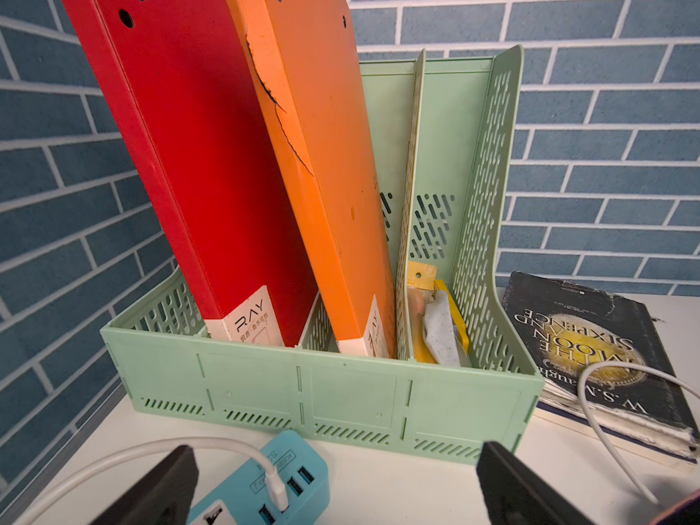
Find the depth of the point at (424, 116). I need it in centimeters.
roughly 35.9 cm

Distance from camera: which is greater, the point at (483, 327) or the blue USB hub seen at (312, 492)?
the point at (483, 327)

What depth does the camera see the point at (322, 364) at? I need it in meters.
roughly 0.207 m

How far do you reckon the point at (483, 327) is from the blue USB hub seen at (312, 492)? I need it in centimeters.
roughly 20.7 cm

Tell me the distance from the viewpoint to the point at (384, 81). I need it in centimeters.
roughly 34.0 cm

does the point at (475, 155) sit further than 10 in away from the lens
yes

